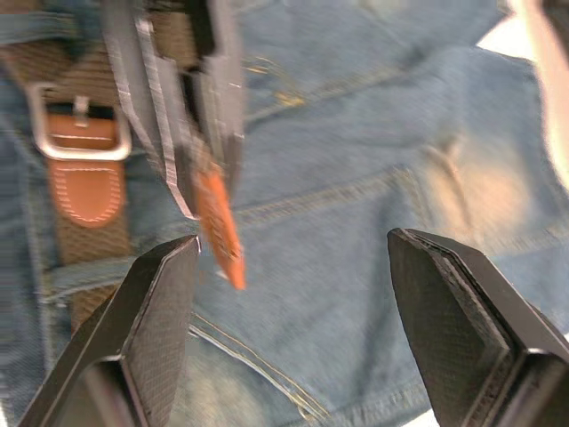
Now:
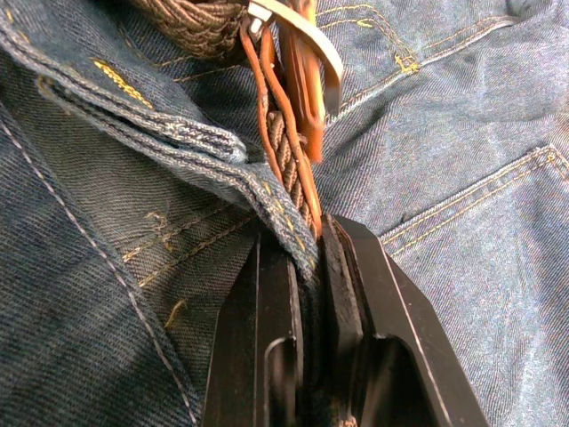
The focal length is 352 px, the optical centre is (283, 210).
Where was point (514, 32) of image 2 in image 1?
[389, 81]
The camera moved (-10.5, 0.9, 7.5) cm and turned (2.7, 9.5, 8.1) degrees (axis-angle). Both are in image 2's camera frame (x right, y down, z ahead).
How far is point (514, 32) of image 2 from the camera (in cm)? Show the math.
Same point in image 1: (389, 81)
Lens distortion: small
With the camera's turn undone = (389, 81) rotated by (-2.7, -9.5, -8.1) degrees = (310, 94)
Parallax in x = 310 - 514 = -204 px
Pixels from centre = 310 - 283 = 27 px
Depth = (focal length * move right - pixels from centre * move ahead) / parallax = (352 * (-10.5) - 27 * 7.5) / (-204) = (-3696 - 202.5) / (-204) = -3898.5 / (-204) = 19.1 cm
